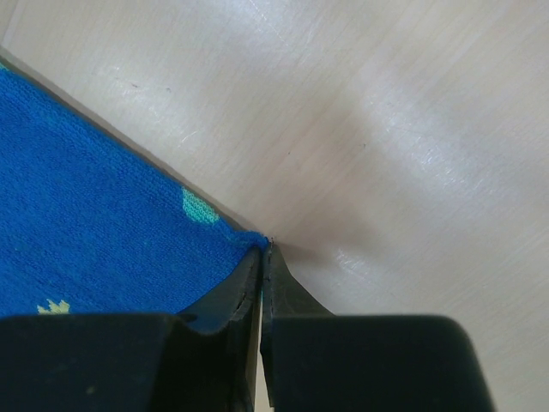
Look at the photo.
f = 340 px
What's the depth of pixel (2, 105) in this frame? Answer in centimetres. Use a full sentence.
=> The estimated depth of pixel (2, 105) from the camera is 13.3 cm.
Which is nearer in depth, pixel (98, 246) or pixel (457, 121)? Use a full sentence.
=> Depth-wise, of pixel (98, 246) and pixel (457, 121), the nearer is pixel (457, 121).
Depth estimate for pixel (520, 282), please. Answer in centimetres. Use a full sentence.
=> In camera coordinates, pixel (520, 282) has a depth of 14.1 cm.
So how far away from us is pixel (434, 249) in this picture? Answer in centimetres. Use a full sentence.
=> Along the camera's viewing axis, pixel (434, 249) is 14.0 cm out.
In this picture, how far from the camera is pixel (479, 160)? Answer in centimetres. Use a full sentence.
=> The z-distance from the camera to pixel (479, 160) is 12.5 cm.
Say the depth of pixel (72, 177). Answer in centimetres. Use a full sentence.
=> Pixel (72, 177) is at a depth of 14.1 cm.
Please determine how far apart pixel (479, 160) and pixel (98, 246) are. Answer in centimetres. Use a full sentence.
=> The Euclidean distance from pixel (479, 160) to pixel (98, 246) measures 16.2 cm.
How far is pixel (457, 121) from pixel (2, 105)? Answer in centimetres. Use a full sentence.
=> Pixel (457, 121) and pixel (2, 105) sit about 17.4 cm from each other.
